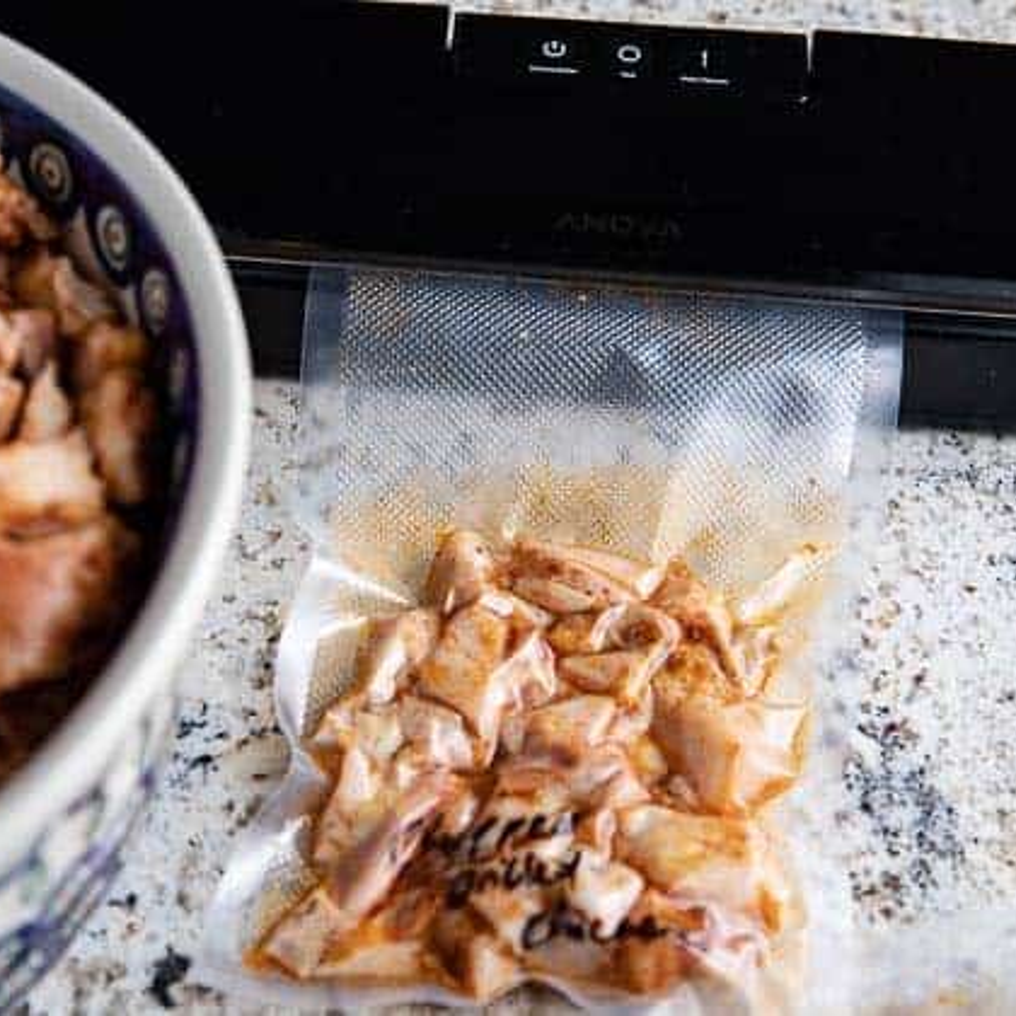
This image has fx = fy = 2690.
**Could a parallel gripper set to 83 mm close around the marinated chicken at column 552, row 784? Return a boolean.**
False

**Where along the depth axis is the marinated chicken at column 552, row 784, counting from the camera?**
25.8 in

